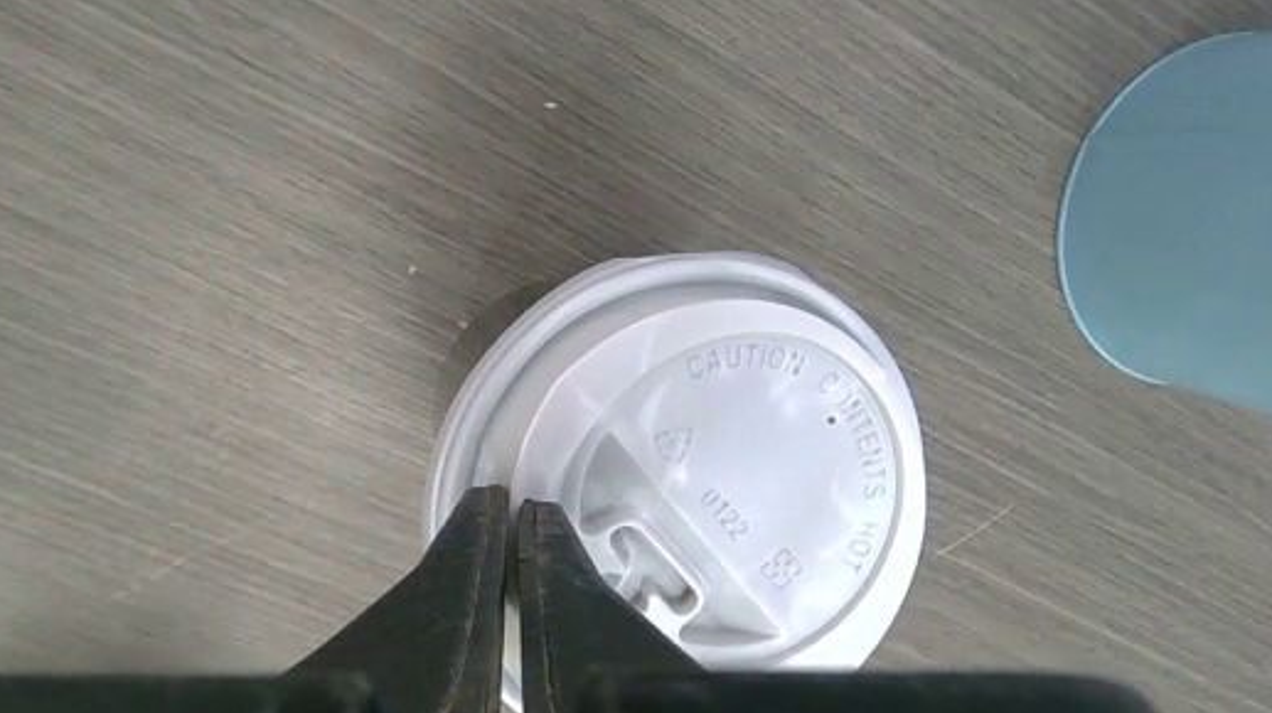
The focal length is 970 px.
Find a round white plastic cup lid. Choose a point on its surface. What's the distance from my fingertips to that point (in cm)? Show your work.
Where the fingertips would meet: pixel (509, 523), depth: about 14.9 cm
Round white plastic cup lid: pixel (717, 421), depth: about 15.8 cm
Forward = object depth - fingertip depth = 15.8 - 14.9 = 0.9 cm
Right of the fingertips: about 3.4 cm
Down from the fingertips: about -1.6 cm
Distance = sqrt(forward^2 + right^2 + down^2) = sqrt(0.9^2 + 3.4^2 + (-1.6)^2) = 3.9 cm
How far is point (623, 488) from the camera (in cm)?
15.7
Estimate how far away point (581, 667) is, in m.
0.082
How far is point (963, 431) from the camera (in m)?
0.301
